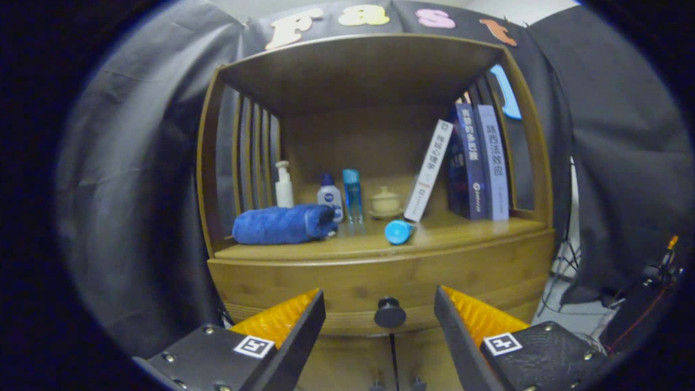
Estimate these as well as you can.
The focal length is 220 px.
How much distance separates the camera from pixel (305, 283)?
Around 259 mm.
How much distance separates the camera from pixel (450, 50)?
Around 293 mm.
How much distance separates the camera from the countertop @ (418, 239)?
Around 294 mm.
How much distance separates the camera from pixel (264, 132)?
Around 553 mm.
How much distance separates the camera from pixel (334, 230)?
Around 427 mm.
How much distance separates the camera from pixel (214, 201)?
Around 332 mm.
